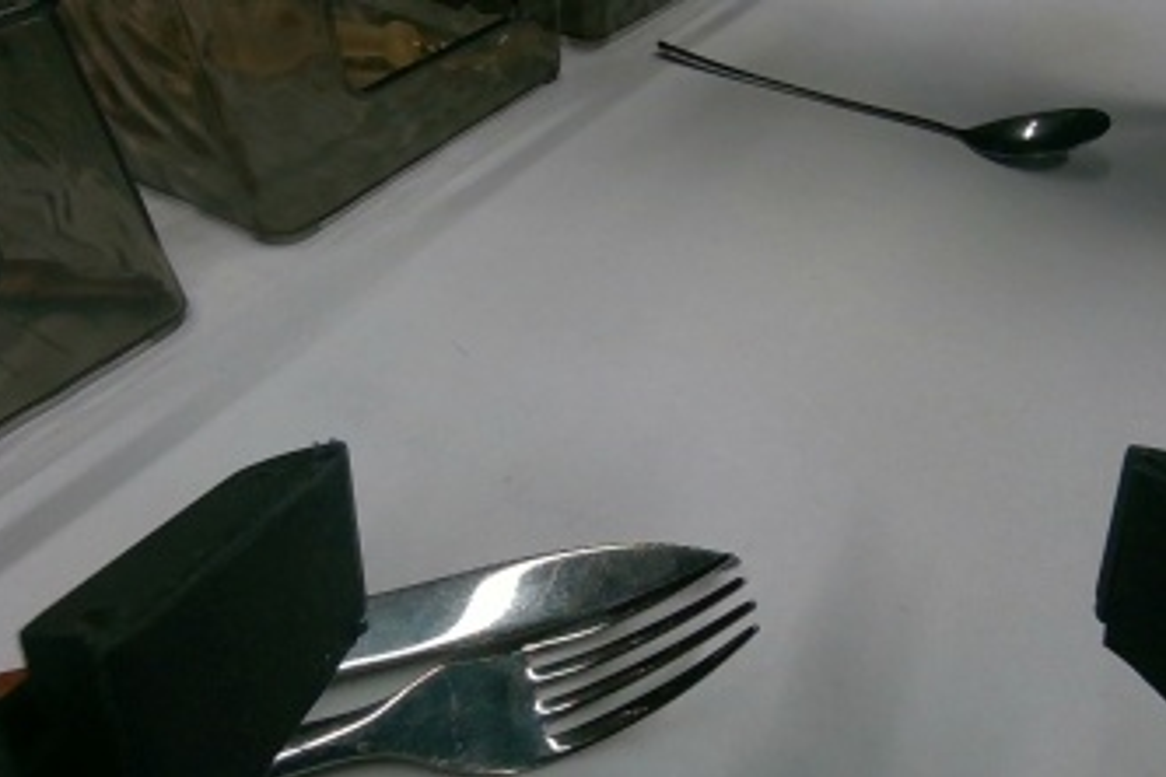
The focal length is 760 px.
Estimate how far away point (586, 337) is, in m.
0.206
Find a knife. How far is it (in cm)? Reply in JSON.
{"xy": [467, 614], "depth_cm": 14.7}
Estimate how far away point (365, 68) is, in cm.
21.7
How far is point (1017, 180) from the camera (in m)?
0.285
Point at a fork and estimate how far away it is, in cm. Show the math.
Position in the image: (467, 722)
Opposite edges: (498, 655), (531, 769)
Apparent size = sqrt((531 - 498)**2 + (769 - 655)**2) = 119 px
Physical size ~ 2.1 cm
Distance = focal length * physical size / apparent size = 760 * 2.1 / 119 = 13.4 cm
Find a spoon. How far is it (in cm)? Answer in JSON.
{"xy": [1031, 138], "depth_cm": 28.8}
